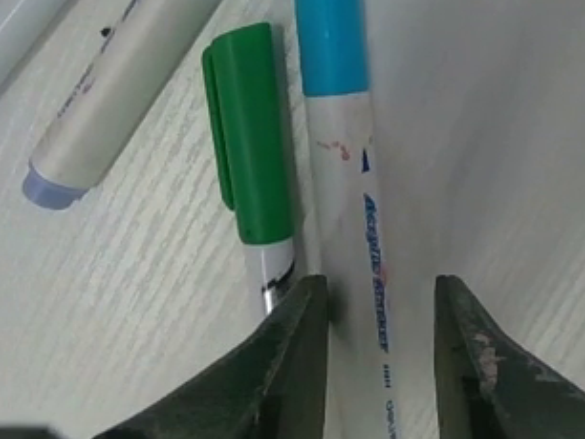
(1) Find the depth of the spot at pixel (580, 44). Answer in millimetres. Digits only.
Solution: 140
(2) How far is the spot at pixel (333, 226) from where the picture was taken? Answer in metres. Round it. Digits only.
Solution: 0.15
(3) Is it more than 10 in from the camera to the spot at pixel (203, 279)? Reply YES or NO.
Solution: NO.
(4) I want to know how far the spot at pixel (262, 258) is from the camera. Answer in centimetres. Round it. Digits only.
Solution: 15
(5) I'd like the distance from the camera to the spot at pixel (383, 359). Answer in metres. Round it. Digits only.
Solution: 0.15
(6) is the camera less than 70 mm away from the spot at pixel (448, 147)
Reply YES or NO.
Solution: NO.
